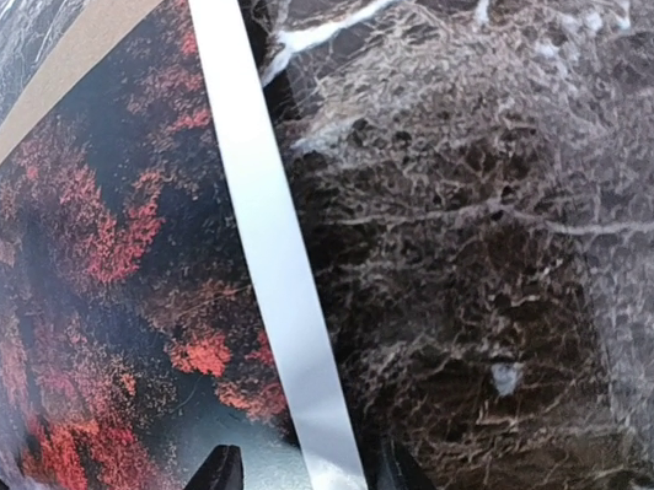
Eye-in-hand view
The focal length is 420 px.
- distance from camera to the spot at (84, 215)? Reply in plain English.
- It's roughly 13.9 cm from the lens.
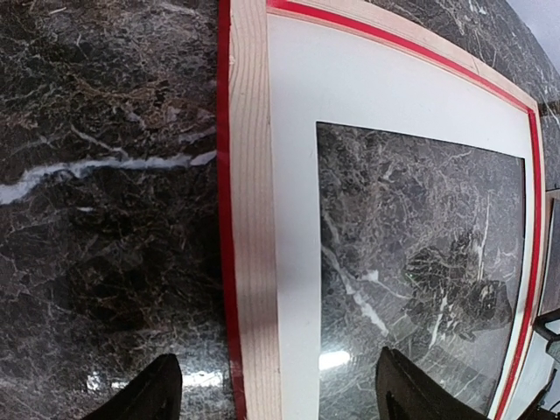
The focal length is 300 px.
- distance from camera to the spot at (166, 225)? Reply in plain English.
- It's roughly 10.9 cm from the lens.
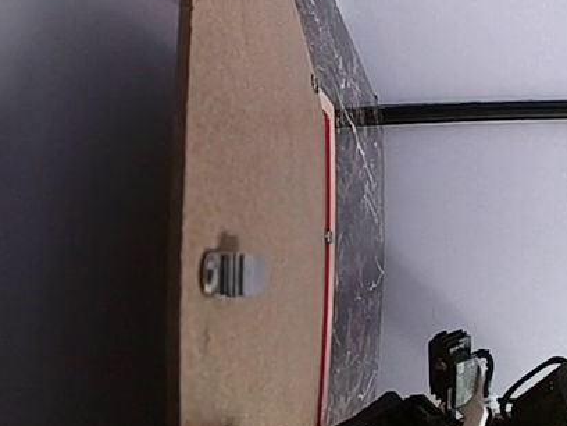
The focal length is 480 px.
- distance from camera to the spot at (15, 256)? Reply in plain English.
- It's roughly 11.3 cm from the lens.
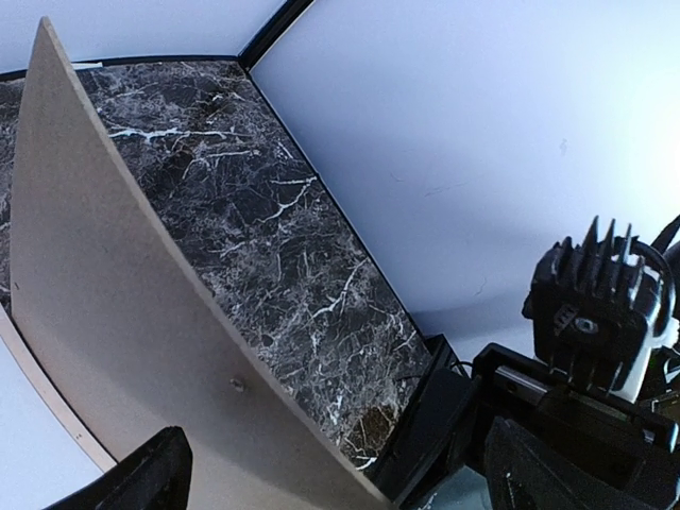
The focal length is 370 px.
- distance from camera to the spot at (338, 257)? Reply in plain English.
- It's roughly 60.4 cm from the lens.
